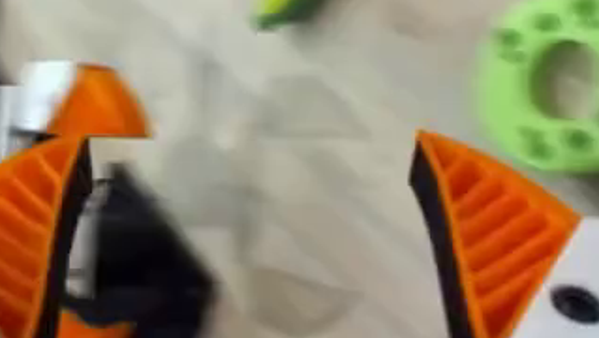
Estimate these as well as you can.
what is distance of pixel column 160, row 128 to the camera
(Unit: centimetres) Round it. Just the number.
62
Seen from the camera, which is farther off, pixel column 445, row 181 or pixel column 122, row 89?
pixel column 122, row 89
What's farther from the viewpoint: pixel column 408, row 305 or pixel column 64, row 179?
pixel column 408, row 305
